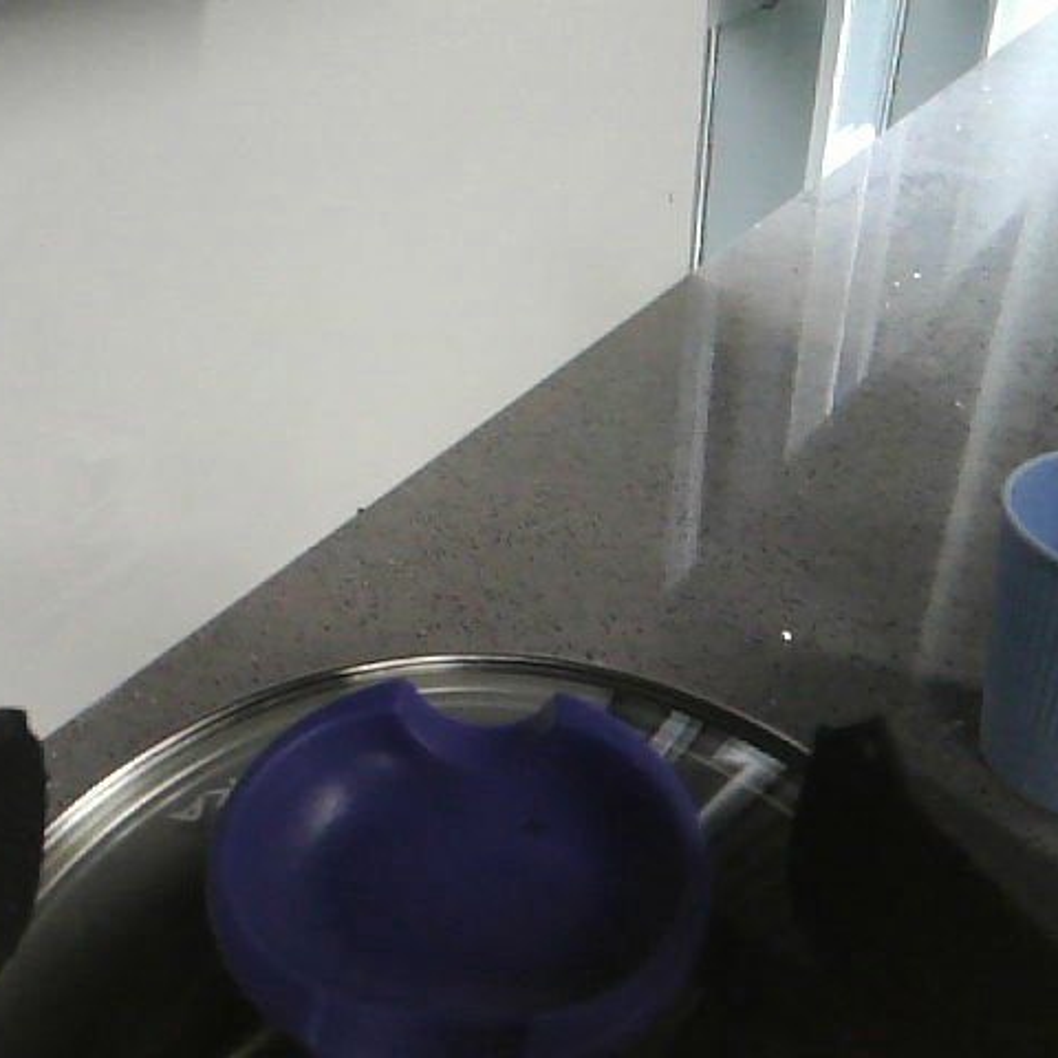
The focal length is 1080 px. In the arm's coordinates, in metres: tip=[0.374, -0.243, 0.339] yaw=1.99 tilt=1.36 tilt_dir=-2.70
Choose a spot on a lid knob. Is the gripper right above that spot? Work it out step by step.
Lid knob: at (459, 871)
Spot straight below the gripper: (449, 965)
Error right in the image ≈ 0.003 m
Error up in the image ≈ 0.013 m
Image right, in the arm's axes = (cos(yaw), sin(yaw)) = (cos(1.99), sin(1.99)) = (-0.407, 0.913)
Image up, in the arm's axes = (-sin(yaw), cos(yaw)) = (-0.913, -0.407)
Move = error right × image right + error up × image up = 0.003 × (-0.407, 0.913) + 0.013 × (-0.913, -0.407) = (-0.013, -0.003) m
Target = tip + move = (0.374, -0.243) + (-0.013, -0.003) = (0.361, -0.246) m
Distance to move = √((-0.013)² + (-0.003)²) = 0.013 m
Lined up (within 0.02 m)? 0.013 < 0.02, so yes
